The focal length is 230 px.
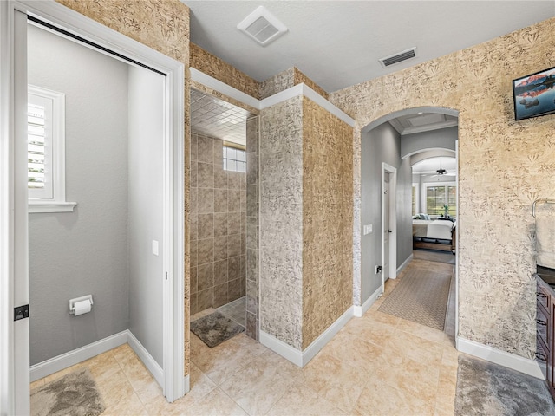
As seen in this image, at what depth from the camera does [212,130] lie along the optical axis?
307cm

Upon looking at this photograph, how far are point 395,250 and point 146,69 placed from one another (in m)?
4.57

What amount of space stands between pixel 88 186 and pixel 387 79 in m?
3.37

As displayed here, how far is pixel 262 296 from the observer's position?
2451 mm

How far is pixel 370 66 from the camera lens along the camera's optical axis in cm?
258

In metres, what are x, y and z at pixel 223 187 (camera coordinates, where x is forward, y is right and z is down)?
(3.53, -0.82, -0.31)

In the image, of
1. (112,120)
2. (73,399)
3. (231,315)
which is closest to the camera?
(73,399)

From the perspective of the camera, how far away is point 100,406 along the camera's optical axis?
167 centimetres

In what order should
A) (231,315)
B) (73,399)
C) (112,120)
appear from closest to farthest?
(73,399) < (112,120) < (231,315)

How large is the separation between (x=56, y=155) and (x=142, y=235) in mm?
974

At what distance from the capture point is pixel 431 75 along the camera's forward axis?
2.49 metres

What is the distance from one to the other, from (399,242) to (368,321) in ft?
8.06

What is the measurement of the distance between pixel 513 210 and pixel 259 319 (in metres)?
2.58

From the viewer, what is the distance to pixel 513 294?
209 centimetres

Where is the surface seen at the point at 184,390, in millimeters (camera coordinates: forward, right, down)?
(1772, -704, 1378)

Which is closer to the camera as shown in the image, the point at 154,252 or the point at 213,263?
the point at 154,252

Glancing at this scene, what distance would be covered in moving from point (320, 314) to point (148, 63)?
8.35 feet

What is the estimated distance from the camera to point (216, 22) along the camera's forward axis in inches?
75.0

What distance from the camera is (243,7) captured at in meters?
1.76

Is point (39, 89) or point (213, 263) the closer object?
point (39, 89)

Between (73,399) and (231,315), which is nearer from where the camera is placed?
(73,399)

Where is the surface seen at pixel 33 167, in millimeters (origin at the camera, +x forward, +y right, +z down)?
(1943, -2021, -334)

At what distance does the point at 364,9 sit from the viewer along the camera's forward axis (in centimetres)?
180
